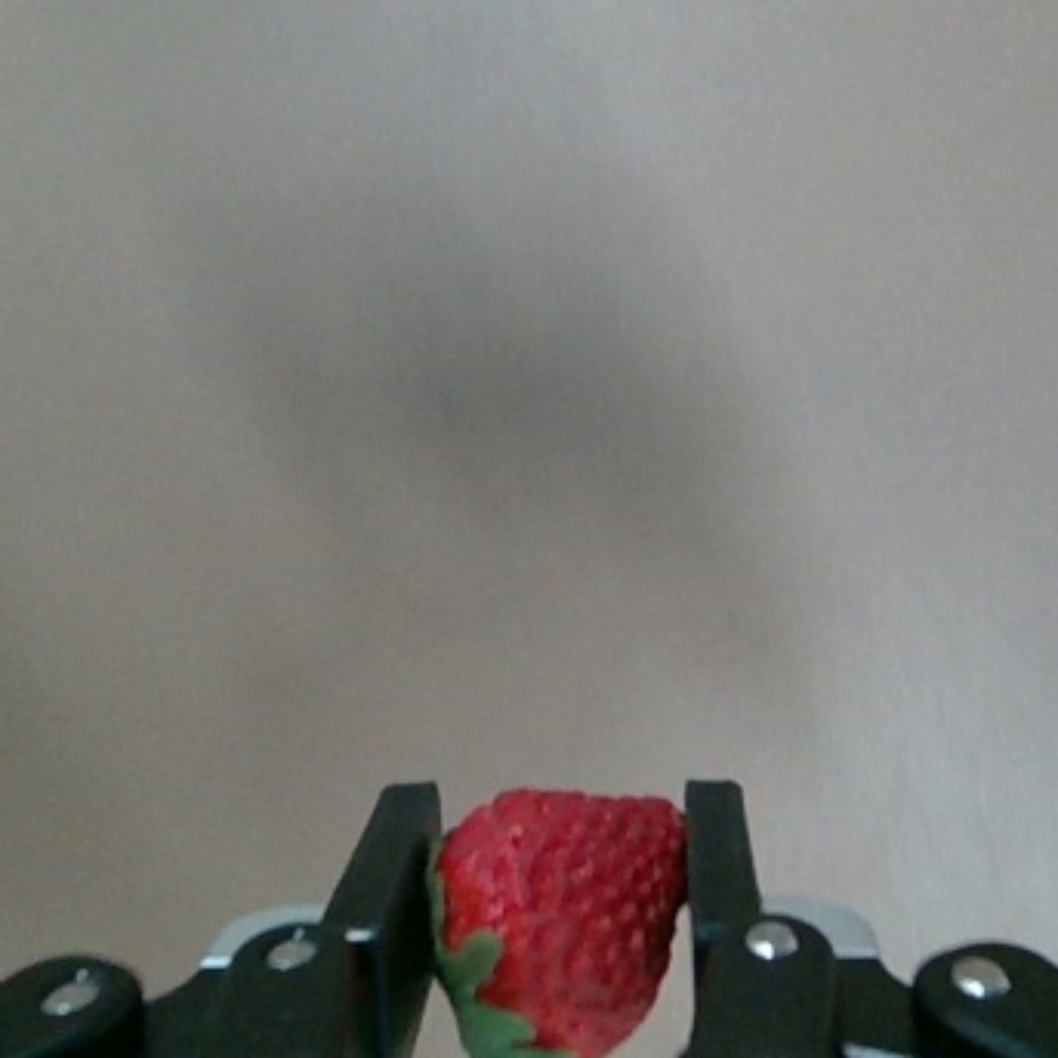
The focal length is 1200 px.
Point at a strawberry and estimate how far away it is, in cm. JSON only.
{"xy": [559, 886], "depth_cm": 13.5}
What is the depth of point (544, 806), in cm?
14.3
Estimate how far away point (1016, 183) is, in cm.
29.2
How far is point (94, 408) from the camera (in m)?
0.306
